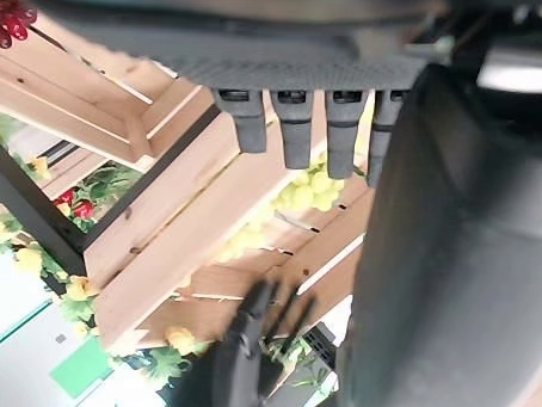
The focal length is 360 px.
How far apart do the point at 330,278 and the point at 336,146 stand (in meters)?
0.517

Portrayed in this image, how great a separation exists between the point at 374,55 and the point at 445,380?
0.203 ft

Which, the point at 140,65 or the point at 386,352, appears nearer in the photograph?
the point at 386,352

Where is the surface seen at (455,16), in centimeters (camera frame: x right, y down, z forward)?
(2.7, -2.7, 5.0)

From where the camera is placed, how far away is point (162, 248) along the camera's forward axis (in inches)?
15.03

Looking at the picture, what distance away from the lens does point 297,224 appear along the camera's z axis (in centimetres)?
63.0

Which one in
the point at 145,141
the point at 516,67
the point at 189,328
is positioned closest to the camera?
the point at 516,67

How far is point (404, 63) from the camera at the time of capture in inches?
2.50

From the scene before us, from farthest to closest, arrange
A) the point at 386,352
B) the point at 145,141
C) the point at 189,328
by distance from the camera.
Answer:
1. the point at 145,141
2. the point at 189,328
3. the point at 386,352

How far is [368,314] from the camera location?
7.5 cm

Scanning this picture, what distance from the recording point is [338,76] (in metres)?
0.075

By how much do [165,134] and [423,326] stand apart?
2.120 ft

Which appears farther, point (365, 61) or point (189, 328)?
point (189, 328)

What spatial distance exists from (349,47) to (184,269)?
0.326m

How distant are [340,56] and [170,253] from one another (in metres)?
0.339

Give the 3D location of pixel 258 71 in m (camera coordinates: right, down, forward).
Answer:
(-0.002, -0.028, 0.079)

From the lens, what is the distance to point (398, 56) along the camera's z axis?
6.1 cm

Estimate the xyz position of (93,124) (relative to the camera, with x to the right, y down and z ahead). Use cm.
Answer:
(-28.1, -12.7, 62.4)

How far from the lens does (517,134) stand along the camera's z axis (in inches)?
1.82

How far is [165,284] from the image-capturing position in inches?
14.48

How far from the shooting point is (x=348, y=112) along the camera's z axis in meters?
0.130

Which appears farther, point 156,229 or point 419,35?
point 156,229
